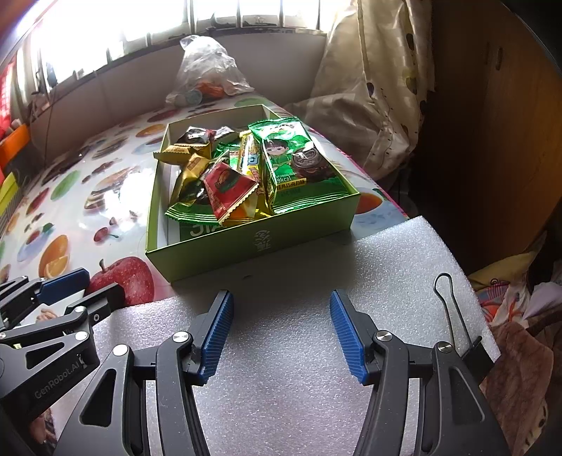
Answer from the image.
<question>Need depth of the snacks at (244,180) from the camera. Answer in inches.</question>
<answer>5.9 inches.</answer>
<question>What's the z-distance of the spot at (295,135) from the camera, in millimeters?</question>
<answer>183 millimeters.</answer>
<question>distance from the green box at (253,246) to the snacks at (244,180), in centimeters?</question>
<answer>4.8 centimeters.</answer>
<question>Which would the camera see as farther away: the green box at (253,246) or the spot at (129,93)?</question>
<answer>The spot at (129,93).</answer>
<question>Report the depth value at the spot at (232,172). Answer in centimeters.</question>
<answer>15.2 centimeters.</answer>
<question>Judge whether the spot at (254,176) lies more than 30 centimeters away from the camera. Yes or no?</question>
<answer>No.</answer>
